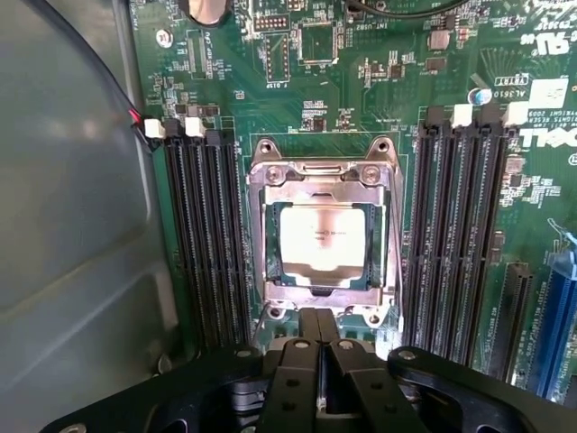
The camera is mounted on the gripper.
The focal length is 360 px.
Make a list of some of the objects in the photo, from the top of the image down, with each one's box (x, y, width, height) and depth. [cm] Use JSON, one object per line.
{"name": "green motherboard", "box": [131, 0, 446, 402], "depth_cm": 15.1}
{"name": "black cable", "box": [23, 0, 117, 115], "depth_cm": 16.8}
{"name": "black expansion slot", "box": [450, 104, 58, 261], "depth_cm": 15.5}
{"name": "black RAM slot", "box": [464, 124, 44, 241], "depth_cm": 15.6}
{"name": "black RAM slot", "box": [403, 126, 33, 219], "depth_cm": 16.1}
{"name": "black RAM slot", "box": [419, 128, 29, 222], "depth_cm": 18.4}
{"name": "black expansion slot", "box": [162, 131, 88, 219], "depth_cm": 18.9}
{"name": "black RAM slot", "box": [448, 133, 32, 229], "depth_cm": 16.6}
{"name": "metal CPU socket bracket", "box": [247, 136, 156, 191], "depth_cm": 16.7}
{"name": "black RAM slot", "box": [220, 145, 31, 198], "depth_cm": 19.0}
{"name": "black expansion slot", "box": [488, 263, 45, 119], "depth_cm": 16.8}
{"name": "blue connector slot", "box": [527, 263, 50, 137], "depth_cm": 16.8}

